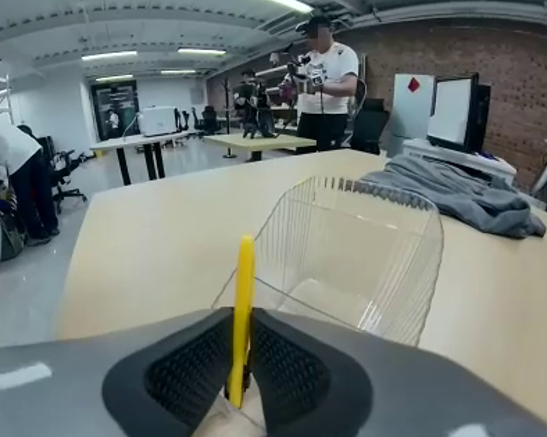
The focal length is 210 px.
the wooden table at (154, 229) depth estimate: 1.0 feet
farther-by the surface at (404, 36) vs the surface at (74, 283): 7.5 feet
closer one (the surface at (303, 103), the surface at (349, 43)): The surface at (303, 103)
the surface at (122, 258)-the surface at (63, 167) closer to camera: The surface at (122, 258)
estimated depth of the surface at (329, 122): 5.0 feet
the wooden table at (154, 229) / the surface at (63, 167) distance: 9.9 feet
